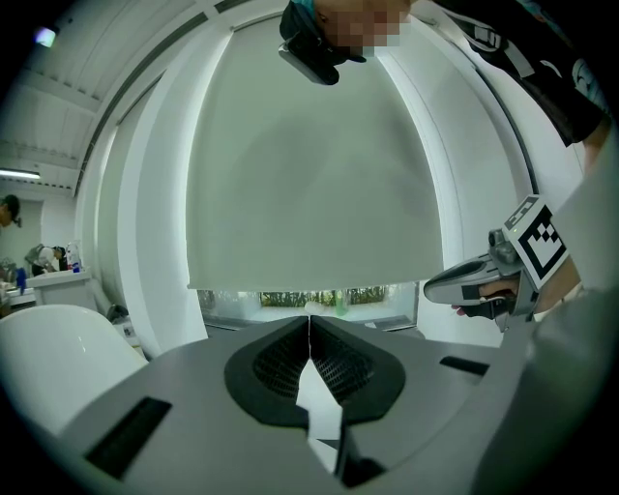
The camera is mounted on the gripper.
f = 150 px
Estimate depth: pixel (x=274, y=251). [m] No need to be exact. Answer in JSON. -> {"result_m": 0.37}
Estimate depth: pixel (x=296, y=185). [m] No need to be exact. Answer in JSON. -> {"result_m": 0.36}
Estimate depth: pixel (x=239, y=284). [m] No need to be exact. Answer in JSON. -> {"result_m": 0.39}
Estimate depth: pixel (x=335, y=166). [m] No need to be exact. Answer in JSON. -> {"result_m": 0.35}
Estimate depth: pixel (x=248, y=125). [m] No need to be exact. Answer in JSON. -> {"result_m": 0.37}
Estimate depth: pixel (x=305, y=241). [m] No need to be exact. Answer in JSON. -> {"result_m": 0.36}
